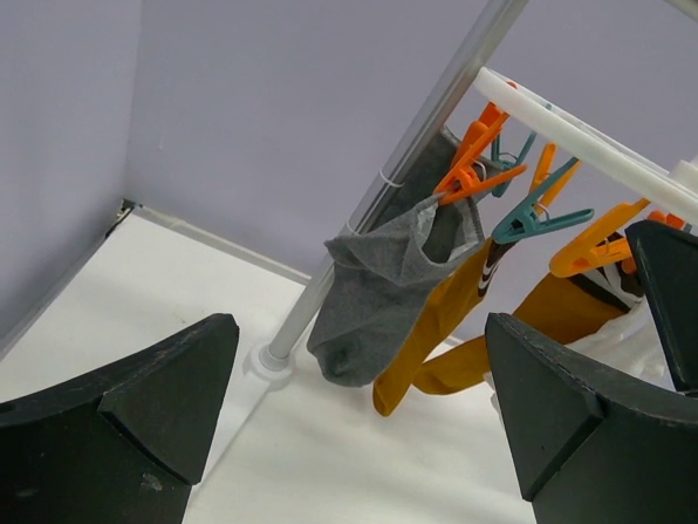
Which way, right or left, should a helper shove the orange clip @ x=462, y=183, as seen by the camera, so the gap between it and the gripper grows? Right
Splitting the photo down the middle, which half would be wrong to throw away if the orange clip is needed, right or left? Right
